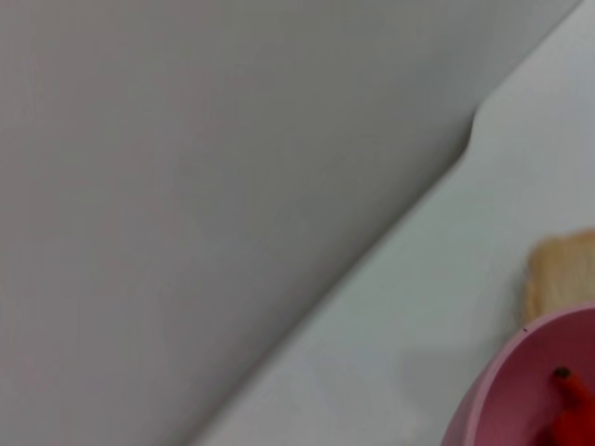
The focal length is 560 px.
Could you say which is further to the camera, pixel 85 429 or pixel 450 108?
pixel 450 108

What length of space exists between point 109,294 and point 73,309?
0.067ft

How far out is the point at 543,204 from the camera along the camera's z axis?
400mm

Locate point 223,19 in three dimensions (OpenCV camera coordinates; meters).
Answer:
(-0.034, -0.105, 0.290)

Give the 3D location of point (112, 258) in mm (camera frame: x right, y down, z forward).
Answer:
(-99, 18, 315)

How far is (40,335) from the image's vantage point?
1.008 feet

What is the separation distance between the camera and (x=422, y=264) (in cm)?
41.6

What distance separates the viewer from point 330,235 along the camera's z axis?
430mm

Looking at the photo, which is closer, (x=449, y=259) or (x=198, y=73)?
(x=198, y=73)

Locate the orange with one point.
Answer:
[572,418]

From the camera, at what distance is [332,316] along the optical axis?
426 millimetres

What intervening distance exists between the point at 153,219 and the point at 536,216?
259mm

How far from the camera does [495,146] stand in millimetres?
454

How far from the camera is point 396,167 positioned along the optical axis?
0.447 m

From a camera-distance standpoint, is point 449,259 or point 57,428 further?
point 449,259

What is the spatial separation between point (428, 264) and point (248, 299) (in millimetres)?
133

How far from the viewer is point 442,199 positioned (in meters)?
0.444

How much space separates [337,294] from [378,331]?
0.056 meters
